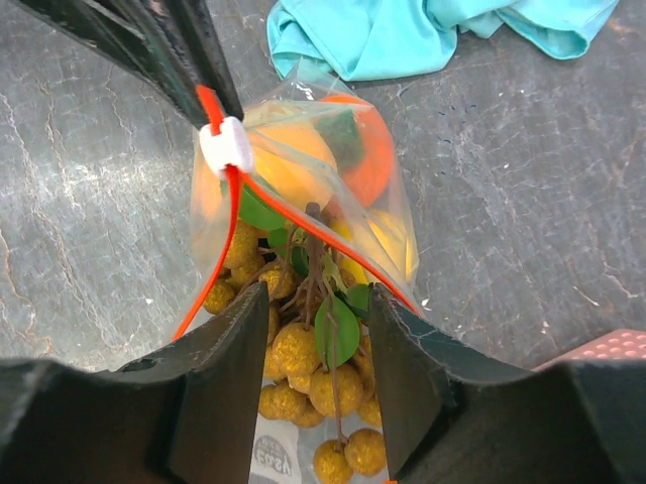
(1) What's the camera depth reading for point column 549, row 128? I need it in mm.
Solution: ~397 millimeters
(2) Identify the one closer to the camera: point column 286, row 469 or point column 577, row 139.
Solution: point column 286, row 469
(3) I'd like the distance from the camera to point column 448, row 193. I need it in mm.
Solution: ~379 millimeters
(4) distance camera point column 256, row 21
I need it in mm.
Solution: ~359 millimeters
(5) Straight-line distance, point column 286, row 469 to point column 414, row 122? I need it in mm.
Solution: ~331 millimeters
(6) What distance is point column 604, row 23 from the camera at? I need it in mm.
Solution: ~398 millimeters
